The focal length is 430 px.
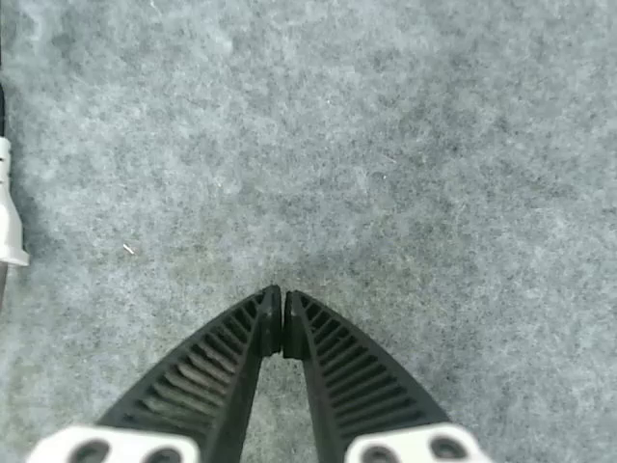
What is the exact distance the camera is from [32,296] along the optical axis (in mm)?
132

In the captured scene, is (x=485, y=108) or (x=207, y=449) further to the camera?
(x=485, y=108)

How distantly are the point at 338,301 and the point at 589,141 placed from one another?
0.348 feet

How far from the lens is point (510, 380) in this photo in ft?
0.471

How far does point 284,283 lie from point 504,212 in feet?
0.258

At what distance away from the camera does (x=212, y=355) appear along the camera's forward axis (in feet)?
0.321

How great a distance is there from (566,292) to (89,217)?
0.520ft

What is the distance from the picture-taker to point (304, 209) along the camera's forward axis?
14.3cm

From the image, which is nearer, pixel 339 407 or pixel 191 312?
pixel 339 407

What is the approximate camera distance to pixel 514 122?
0.501 ft

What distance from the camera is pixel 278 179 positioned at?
0.469 feet

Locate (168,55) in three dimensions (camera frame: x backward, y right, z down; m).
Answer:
(-0.143, -0.049, -0.058)

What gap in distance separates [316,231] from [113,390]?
0.079 m

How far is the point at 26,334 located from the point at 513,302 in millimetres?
154

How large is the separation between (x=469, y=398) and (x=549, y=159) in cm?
8.6

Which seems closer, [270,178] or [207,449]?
[207,449]

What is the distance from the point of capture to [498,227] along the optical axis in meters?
0.148

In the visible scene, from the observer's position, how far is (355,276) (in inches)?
5.59

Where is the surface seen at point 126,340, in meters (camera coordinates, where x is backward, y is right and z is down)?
(-0.134, -0.059, 0.033)

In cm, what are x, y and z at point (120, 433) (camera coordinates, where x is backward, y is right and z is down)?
(-7.2, -3.3, 3.3)

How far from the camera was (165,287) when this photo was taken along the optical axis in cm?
13.6
